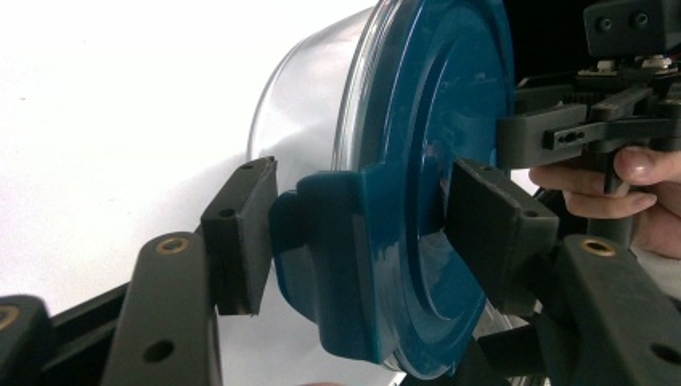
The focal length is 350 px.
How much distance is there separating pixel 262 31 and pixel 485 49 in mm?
139

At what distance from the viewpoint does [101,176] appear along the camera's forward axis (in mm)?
140

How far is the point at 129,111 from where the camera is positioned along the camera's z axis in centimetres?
15.4

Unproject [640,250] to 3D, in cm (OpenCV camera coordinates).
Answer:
(21.0, 4.0, 24.2)

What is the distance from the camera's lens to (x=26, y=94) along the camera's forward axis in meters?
0.13

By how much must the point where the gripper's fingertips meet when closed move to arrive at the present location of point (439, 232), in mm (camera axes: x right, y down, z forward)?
(29, 18, 11)

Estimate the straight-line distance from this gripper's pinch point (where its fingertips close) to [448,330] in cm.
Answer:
7.8

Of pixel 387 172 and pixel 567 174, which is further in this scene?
pixel 567 174

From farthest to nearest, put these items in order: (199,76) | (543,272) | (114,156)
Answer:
(199,76) > (114,156) > (543,272)

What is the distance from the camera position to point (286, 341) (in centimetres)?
16.5

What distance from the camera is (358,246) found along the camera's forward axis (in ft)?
0.28

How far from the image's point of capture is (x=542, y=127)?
14.8cm

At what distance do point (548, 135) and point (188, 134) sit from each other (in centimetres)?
16.3

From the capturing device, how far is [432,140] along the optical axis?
0.358 ft

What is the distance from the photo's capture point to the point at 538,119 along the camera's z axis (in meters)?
0.15

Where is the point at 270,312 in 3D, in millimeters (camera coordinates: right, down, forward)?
(-33, 56, 164)

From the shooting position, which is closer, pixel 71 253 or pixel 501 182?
pixel 501 182

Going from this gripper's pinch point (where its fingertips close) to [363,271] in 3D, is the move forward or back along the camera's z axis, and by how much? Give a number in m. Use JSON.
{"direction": "back", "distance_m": 0.023}

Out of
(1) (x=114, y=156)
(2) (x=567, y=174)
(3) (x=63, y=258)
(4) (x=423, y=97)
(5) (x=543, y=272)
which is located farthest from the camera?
(2) (x=567, y=174)

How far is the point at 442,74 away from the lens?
0.11 m

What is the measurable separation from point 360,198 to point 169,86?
0.14 meters

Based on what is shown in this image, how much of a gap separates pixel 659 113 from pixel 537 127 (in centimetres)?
5.5

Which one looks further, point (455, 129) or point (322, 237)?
point (455, 129)

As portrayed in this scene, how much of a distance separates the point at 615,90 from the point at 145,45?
248mm

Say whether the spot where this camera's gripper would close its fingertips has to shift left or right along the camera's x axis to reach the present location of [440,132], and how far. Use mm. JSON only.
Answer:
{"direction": "right", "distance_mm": 28}

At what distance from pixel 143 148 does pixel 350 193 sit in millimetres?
116

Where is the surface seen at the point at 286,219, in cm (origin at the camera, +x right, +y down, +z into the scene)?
(-1.5, 0.7, 9.6)
